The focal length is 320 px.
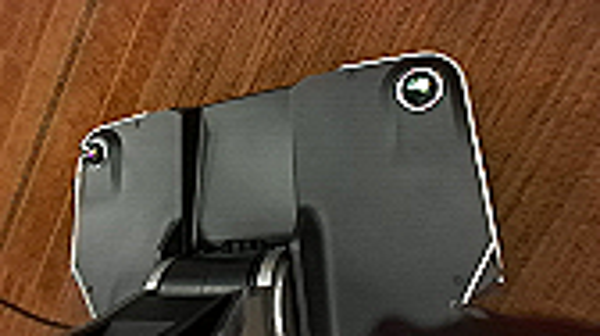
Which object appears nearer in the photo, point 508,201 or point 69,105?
point 508,201

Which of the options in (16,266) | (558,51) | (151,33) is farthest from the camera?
(16,266)

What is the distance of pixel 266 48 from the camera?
2.485 ft

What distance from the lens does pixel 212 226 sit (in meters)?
0.495

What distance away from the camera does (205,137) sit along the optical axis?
53.5 cm

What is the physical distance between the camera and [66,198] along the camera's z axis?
0.927 meters

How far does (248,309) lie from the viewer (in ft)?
1.082

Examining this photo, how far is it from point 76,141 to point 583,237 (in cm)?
121.2

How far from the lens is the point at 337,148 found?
0.422m

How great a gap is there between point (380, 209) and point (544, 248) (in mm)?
396

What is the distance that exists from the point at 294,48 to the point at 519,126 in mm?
482

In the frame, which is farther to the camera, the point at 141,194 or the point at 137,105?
the point at 137,105

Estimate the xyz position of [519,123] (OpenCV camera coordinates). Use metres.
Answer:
(0.405, -0.082, 0.593)

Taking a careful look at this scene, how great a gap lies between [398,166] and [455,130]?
79 millimetres

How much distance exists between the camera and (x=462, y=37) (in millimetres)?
630

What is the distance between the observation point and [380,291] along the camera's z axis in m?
0.382

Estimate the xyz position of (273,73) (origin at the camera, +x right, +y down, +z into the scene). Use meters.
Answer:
(-0.060, -0.219, 0.748)

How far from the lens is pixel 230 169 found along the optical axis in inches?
19.98

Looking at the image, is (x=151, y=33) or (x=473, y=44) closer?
(x=473, y=44)

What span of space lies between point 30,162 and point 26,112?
161 millimetres

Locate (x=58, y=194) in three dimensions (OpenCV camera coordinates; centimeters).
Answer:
(-69.8, 7.9, 93.6)

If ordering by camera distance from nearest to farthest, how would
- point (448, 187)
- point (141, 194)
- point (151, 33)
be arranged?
point (448, 187), point (141, 194), point (151, 33)

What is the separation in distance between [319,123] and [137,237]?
335 millimetres
